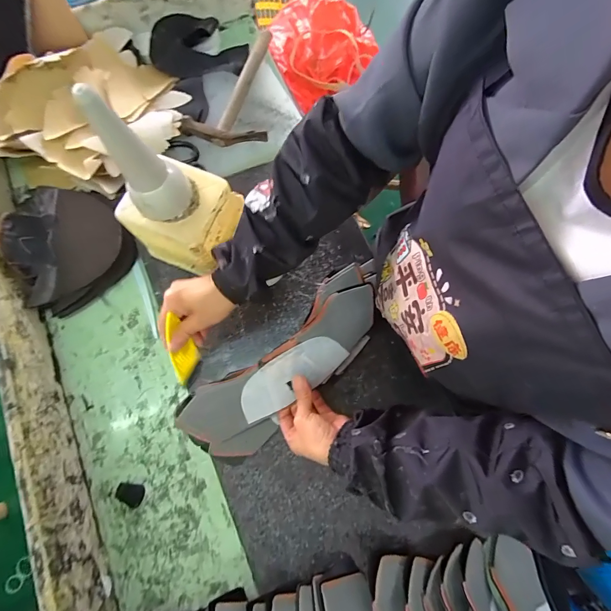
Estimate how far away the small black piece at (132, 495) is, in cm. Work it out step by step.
Edge pixels: (114, 495), (144, 495)
Real size ≈ 4.3 cm
Apparent size = 144 - 114 = 30 px
Focal length ≈ 340 px
Distance = focal length × real size / apparent size = 340 × 4.3 / 30 = 48.7 cm
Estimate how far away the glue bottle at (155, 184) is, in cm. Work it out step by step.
Edge pixels: (72, 93), (242, 212)
Real size ≈ 25.4 cm
Apparent size = √((242 - 72)² + (212 - 93)²) = 208 px
Distance = focal length × real size / apparent size = 340 × 25.4 / 208 = 41.5 cm
